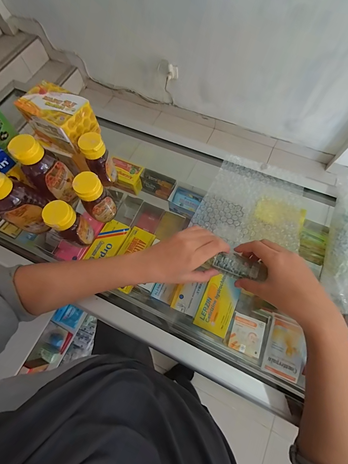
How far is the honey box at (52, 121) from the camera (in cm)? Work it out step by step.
Edges: (28, 91), (78, 151)
Real size ≈ 13.5 cm
Size in the image = √((78 - 28)² + (151 - 91)²) = 78 px
Focal length ≈ 220 px
Depth = focal length · real size / size in the image = 220 · 13.5 / 78 = 38.1 cm
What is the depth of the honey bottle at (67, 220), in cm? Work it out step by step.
Edges: (46, 205), (91, 243)
Real size ≈ 9.2 cm
Size in the image = √((91 - 46)² + (243 - 205)²) = 59 px
Depth = focal length · real size / size in the image = 220 · 9.2 / 59 = 34.3 cm
